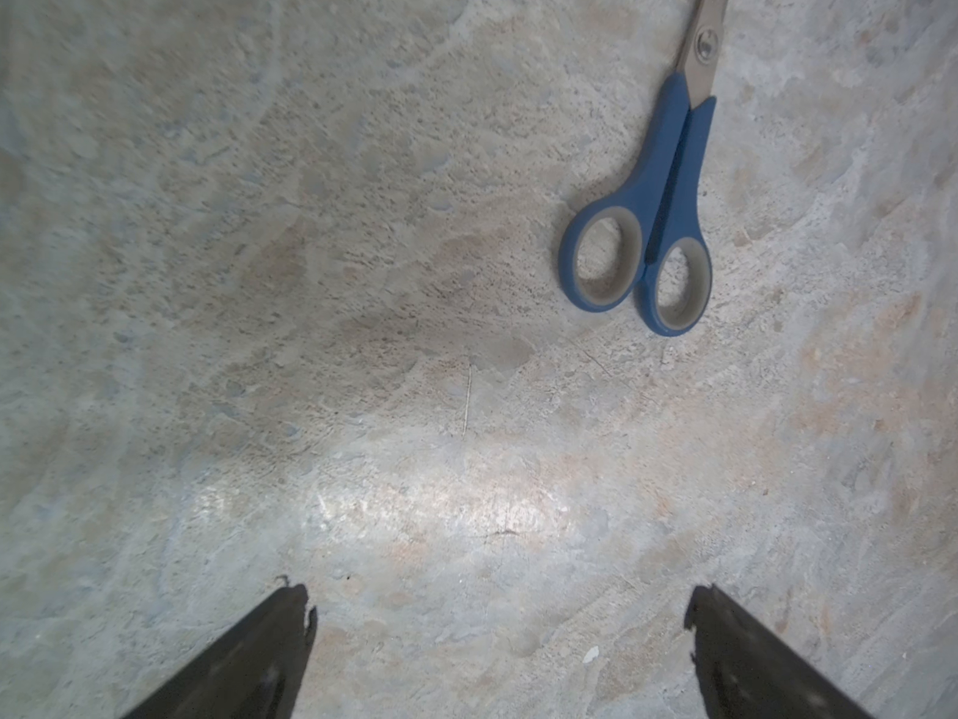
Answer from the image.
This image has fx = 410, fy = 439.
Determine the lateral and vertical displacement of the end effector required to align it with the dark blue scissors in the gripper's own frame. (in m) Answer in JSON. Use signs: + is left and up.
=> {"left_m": -0.05, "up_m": 0.07}
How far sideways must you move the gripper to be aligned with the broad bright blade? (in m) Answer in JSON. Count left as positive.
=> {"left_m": -0.07}
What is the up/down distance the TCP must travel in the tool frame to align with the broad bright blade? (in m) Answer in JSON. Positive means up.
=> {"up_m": 0.12}
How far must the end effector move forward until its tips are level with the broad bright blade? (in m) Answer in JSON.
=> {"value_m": 0.11}
